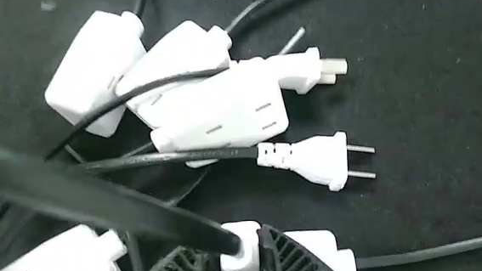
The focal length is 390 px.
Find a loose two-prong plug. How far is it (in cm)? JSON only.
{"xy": [318, 157], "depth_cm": 16.1}
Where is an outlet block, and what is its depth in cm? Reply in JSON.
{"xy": [223, 110], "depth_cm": 15.1}
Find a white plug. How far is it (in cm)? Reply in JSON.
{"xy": [241, 263], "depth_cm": 12.0}
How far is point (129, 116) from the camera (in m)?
0.183
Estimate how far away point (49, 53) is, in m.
0.192
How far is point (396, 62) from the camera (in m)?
0.186
